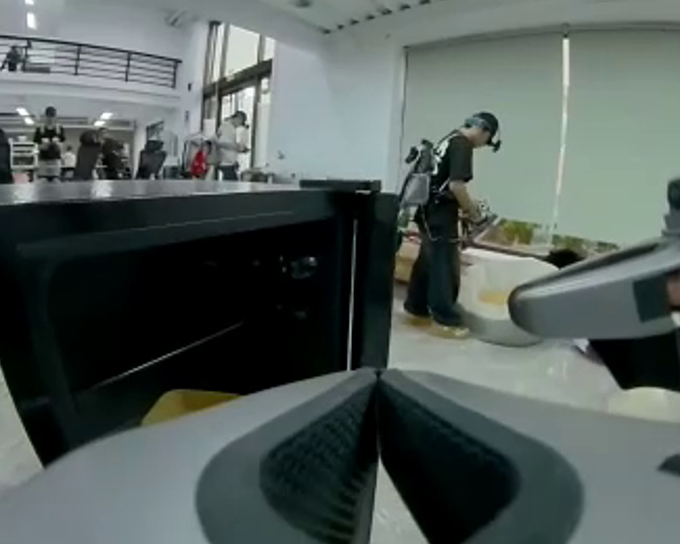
From the camera's viewpoint, the closer of the surface at 637,237 and the surface at 476,51 is the surface at 637,237.
For the surface at 256,260 versus the surface at 459,122, the deeper object is the surface at 459,122.
In camera coordinates, the surface at 348,218 has a depth of 1.3 feet.
The camera sees the surface at 591,168 at a depth of 7.0 feet.
Relative to the camera, the surface at 296,137 sits at a depth of 13.1 feet.
